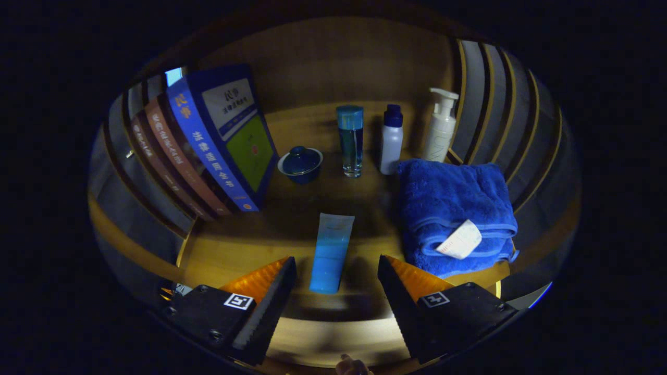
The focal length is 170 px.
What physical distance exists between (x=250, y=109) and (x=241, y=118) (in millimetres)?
44

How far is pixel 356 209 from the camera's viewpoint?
0.248 metres

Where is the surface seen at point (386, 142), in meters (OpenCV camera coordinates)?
(0.077, -0.092, 0.248)

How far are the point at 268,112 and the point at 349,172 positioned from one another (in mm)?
220

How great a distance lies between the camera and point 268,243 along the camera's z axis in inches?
8.65

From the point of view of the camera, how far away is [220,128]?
17.2 cm

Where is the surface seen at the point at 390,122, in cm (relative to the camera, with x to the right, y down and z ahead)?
(7.9, -12.2, 22.3)

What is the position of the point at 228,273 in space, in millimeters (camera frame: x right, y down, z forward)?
(-158, 132, 185)

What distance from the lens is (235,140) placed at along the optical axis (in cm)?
21.0

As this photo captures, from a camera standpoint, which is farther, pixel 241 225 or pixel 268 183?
pixel 268 183

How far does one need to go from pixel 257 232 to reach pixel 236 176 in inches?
3.95

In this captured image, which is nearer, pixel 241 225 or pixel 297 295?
pixel 297 295

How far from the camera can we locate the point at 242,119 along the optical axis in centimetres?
22.2

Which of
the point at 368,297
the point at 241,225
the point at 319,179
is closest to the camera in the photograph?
the point at 368,297

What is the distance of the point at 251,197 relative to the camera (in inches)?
9.83

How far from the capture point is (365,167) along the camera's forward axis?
1.035 ft

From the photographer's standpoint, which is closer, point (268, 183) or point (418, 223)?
point (418, 223)

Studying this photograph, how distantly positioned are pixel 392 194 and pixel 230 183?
0.251m

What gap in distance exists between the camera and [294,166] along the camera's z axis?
276mm

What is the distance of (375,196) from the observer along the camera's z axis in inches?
10.35

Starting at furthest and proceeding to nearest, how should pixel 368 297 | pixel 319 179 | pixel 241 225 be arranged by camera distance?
pixel 319 179 → pixel 241 225 → pixel 368 297

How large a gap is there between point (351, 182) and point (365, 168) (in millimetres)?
48
